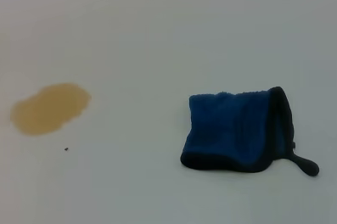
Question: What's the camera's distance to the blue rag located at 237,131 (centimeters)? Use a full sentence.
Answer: Judging by eye, the blue rag located at 237,131 is 57.6 cm from the camera.

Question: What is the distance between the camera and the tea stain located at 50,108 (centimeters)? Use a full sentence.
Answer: From the lens, the tea stain located at 50,108 is about 62.0 cm away.

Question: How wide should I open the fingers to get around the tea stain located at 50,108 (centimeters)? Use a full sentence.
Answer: The tea stain located at 50,108 measures 9.2 cm across.

